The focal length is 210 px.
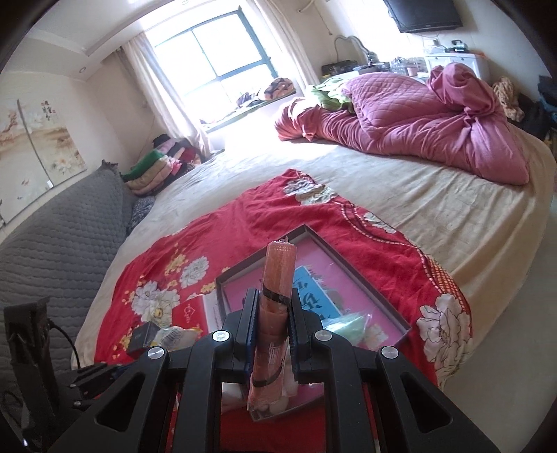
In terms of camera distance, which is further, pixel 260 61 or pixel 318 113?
pixel 260 61

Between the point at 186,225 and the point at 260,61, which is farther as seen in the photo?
the point at 260,61

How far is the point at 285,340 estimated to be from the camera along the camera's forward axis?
0.322ft

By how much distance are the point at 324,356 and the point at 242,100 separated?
144.78 inches

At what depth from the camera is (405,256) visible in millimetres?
304

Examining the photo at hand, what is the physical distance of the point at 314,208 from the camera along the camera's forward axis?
0.489 metres

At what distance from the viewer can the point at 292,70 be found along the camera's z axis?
7.510ft

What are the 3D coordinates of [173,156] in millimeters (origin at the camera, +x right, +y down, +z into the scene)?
(-1113, -911, 2074)

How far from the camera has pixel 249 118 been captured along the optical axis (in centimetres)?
263.4

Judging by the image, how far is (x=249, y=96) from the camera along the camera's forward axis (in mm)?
2908

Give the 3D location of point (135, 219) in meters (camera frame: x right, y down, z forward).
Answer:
(-1.016, -0.141, 1.340)

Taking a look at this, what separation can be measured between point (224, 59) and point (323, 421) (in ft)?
13.383

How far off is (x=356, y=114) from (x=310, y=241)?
0.686m

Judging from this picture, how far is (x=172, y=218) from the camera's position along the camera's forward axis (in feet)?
3.265

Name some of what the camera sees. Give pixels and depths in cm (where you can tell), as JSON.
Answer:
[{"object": "crumpled magenta quilt", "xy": [417, 125], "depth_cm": 47.8}, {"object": "box", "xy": [346, 267], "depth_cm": 33.6}, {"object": "clear wrapper", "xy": [277, 278]}, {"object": "grey padded headboard", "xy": [59, 240]}]

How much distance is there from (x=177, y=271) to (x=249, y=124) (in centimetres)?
266.8

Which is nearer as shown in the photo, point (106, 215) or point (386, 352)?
point (386, 352)

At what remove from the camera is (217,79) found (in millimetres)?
2718
